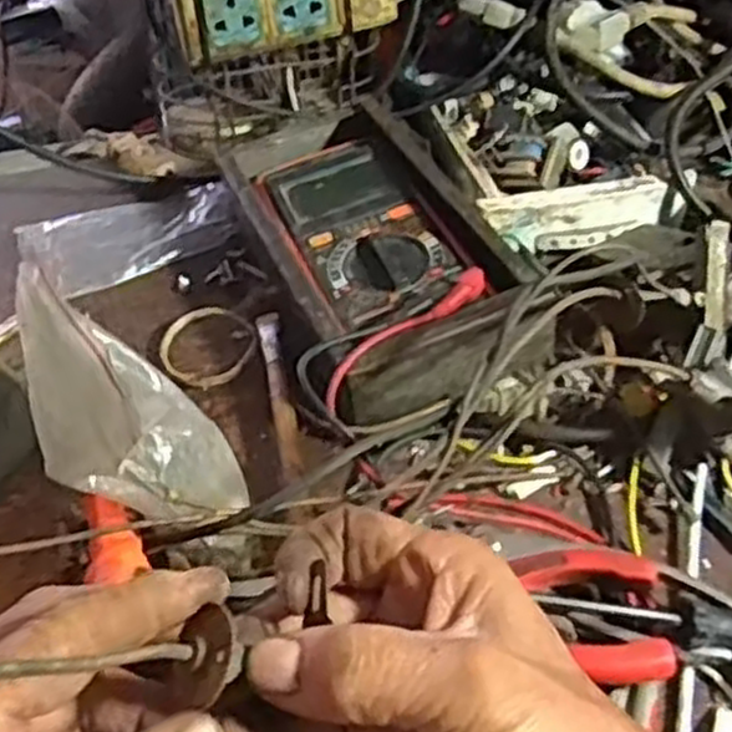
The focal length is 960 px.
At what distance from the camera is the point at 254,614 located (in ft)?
0.982

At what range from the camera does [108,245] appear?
56.1cm

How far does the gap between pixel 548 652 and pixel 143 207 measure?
0.405 metres

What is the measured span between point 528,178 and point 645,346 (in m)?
0.122

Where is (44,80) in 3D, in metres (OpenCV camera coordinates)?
(-0.621, -0.551, 1.791)

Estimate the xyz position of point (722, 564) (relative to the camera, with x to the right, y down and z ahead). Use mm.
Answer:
(154, 86, 433)

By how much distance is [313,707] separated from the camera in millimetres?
264

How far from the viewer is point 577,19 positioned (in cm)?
60.1

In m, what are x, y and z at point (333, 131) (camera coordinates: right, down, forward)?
(-0.020, -0.145, 0.584)

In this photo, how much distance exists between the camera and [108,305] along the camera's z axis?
0.531 metres

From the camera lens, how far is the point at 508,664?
0.266 meters

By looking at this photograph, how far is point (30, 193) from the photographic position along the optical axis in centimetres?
59.8

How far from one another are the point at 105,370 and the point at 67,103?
150.9 centimetres

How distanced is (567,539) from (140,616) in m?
0.212

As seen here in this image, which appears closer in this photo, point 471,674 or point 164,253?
point 471,674

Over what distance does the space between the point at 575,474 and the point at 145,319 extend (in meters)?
0.242

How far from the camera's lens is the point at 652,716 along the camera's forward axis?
0.376 m

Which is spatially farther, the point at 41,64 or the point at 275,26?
the point at 41,64

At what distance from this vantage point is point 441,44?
2.136 feet

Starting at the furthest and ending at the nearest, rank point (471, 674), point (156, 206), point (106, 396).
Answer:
point (156, 206)
point (106, 396)
point (471, 674)

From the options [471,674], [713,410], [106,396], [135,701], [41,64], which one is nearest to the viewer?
[471,674]

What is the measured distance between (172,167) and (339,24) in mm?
142

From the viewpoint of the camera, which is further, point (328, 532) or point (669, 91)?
point (669, 91)
